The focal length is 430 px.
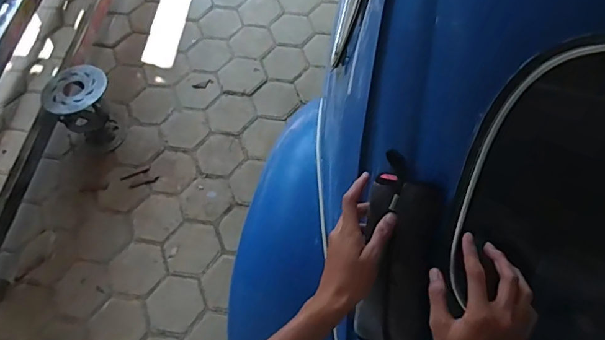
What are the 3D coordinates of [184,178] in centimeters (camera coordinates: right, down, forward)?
(-46.6, 3.5, 174.1)

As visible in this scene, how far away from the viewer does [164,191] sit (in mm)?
1720

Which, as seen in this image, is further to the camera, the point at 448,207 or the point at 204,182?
the point at 204,182

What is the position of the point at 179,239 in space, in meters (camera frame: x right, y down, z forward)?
(-0.454, 0.259, 1.615)

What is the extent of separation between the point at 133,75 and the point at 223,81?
408mm

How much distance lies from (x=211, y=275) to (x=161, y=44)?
1.140m

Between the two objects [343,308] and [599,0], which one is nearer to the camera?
[343,308]

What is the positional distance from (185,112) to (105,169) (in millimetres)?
400

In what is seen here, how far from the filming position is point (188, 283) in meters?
1.526

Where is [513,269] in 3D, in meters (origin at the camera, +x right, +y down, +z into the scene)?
(0.226, 0.107, 0.456)

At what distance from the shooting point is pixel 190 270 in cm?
154.9

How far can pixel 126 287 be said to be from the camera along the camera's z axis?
1.552m

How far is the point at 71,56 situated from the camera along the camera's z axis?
183.6cm

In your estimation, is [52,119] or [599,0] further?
[52,119]

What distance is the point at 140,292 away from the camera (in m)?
1.541

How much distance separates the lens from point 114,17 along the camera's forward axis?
2069 millimetres

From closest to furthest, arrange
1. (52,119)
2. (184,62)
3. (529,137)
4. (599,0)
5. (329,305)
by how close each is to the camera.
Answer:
(329,305), (529,137), (599,0), (52,119), (184,62)

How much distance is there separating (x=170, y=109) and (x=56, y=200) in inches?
22.07

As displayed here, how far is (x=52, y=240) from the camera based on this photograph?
63.79 inches

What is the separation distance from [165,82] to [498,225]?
1.646 m

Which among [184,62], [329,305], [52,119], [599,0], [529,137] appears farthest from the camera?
[184,62]

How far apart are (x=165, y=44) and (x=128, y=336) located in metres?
1.281

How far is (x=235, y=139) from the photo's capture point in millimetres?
1812
